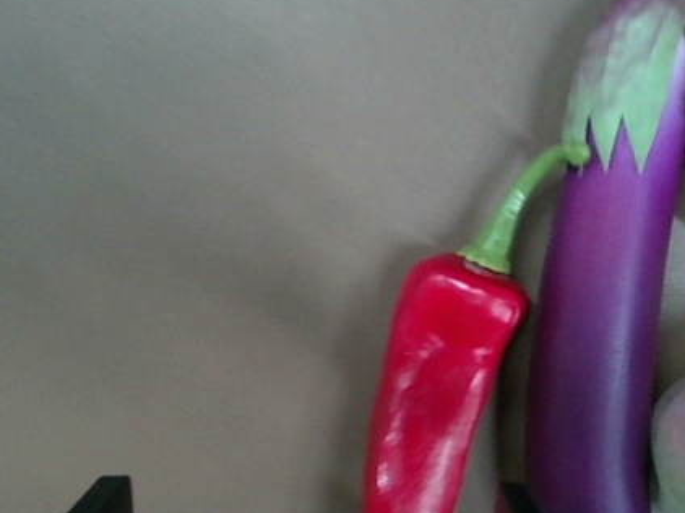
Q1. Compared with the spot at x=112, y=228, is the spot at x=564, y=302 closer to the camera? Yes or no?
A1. yes

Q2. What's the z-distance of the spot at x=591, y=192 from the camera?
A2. 18.9 cm

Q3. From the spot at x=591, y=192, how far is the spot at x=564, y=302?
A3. 3.5 cm

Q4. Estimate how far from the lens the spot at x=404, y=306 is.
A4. 20.8 cm

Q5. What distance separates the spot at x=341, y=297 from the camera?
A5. 23.8 cm

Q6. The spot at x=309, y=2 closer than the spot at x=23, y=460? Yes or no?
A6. yes

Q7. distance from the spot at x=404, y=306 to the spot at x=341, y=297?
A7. 3.6 cm

